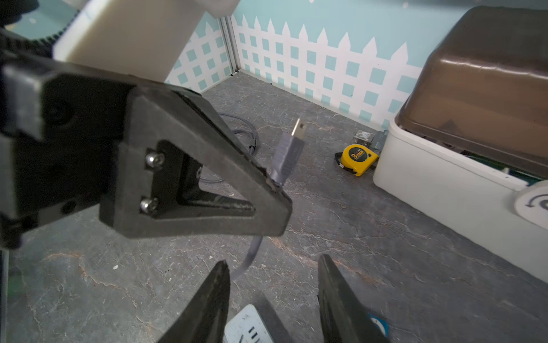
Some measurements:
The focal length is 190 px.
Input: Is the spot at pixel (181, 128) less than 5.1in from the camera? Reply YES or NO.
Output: YES
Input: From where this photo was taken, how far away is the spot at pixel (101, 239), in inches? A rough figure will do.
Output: 14in from the camera.
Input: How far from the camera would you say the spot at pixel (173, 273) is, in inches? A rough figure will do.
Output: That's 12in.
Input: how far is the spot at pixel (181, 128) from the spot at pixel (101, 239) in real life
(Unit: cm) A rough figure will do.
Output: Roughly 43cm in a straight line.
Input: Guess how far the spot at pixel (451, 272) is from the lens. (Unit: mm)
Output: Maybe 265mm.
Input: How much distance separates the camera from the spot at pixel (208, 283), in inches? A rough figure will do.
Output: The spot at pixel (208, 283) sits about 3in away.
